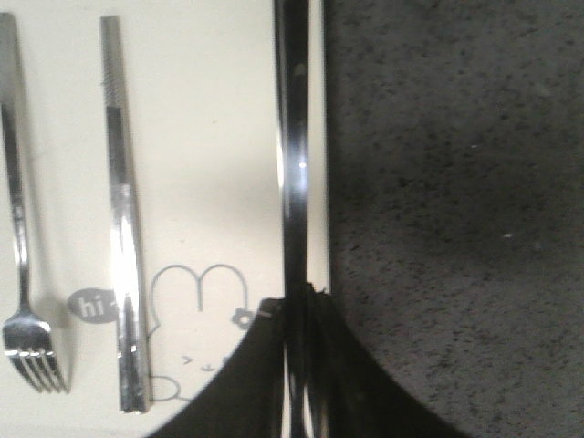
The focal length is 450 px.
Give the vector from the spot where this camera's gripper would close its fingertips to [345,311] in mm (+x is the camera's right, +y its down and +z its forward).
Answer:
(24, 18, 100)

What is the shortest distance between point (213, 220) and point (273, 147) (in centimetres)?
4.5

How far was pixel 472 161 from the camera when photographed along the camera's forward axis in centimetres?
20.4

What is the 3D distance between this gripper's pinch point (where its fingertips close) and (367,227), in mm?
103

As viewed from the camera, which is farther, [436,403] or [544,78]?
[436,403]

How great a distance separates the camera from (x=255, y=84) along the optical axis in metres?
0.205

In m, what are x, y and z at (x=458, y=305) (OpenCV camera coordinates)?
(0.079, 0.045, 0.212)

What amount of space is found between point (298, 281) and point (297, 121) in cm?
4.1

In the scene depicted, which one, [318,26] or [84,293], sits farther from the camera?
[84,293]

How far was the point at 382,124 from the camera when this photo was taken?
0.671ft

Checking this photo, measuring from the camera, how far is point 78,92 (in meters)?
0.211

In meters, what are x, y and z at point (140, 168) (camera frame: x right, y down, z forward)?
(-0.070, -0.019, 0.213)

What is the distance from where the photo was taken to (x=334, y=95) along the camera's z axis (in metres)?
0.205

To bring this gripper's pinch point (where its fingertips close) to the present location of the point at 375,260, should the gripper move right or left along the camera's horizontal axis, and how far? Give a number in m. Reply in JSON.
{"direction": "right", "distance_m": 0.038}

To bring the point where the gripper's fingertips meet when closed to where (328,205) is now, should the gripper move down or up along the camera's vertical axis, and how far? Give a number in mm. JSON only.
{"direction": "up", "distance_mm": 33}

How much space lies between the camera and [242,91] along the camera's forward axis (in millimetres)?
206

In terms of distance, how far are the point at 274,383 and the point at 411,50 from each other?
0.166 metres

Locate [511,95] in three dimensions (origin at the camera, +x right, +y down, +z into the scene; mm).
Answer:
(98, -50, 199)

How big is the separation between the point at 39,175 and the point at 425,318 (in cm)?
19.6

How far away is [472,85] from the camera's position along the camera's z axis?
0.656 ft

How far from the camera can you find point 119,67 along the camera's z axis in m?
0.208

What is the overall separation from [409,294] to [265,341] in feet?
0.456

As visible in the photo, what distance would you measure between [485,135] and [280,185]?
0.095 m

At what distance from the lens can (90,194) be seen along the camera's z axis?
8.54 inches
